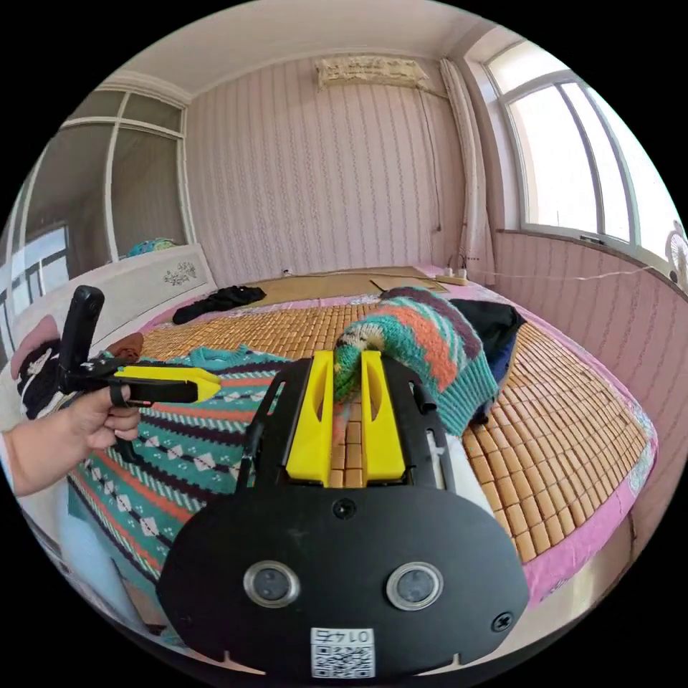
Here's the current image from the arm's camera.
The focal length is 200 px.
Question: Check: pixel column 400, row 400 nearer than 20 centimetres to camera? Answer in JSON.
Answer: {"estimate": true}

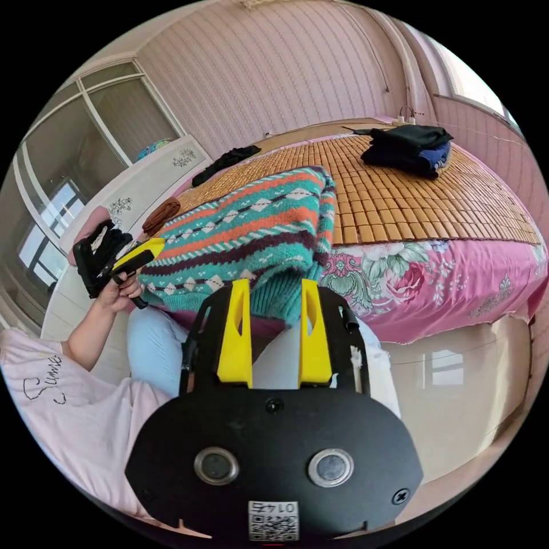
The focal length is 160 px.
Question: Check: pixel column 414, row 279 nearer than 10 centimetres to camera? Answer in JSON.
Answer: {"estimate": false}

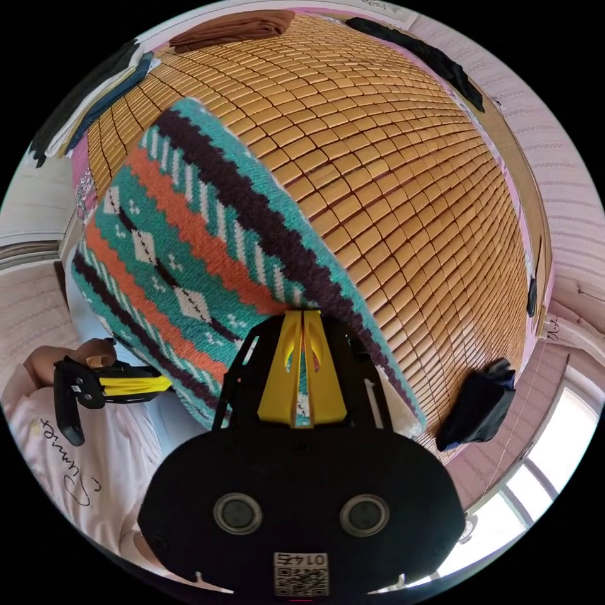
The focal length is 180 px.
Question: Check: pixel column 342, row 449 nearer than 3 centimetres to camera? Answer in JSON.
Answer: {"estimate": false}

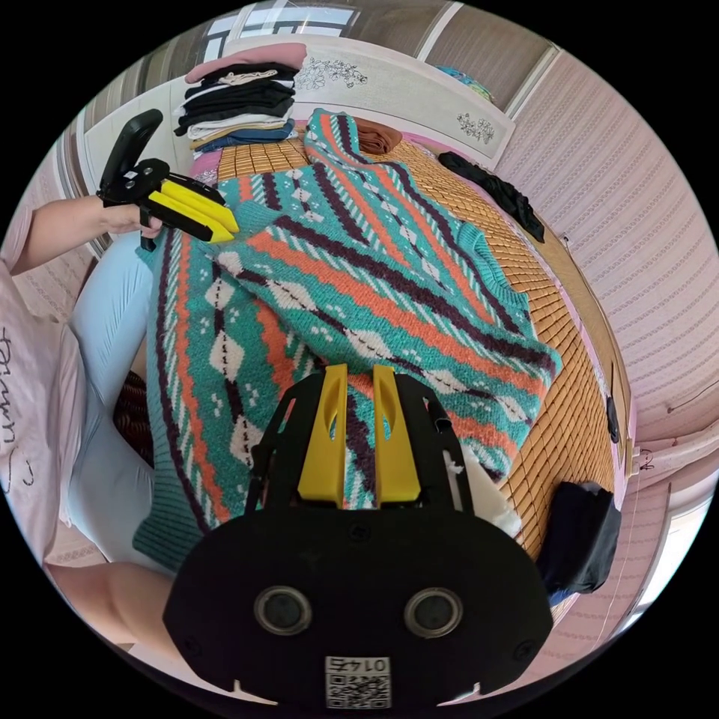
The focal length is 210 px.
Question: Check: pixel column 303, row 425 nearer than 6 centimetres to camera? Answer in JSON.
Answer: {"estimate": false}

